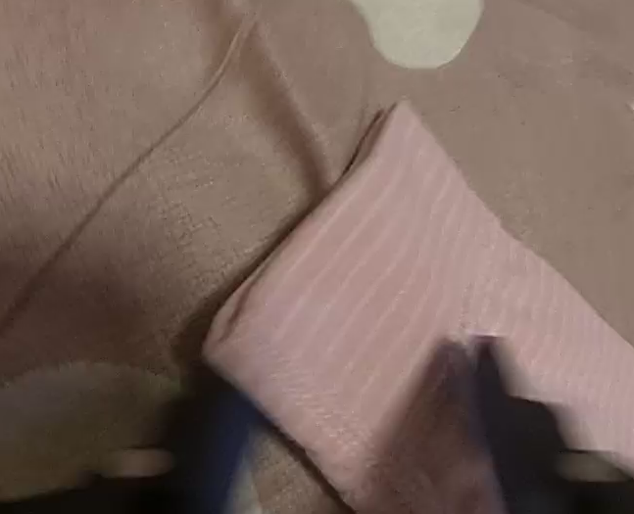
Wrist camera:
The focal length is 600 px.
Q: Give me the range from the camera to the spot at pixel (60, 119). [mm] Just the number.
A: 113
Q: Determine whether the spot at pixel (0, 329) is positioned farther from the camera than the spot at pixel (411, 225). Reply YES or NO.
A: NO
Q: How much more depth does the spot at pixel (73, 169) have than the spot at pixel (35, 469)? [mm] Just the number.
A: 22
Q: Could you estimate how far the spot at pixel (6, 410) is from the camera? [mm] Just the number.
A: 90
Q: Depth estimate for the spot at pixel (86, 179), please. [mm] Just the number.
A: 112
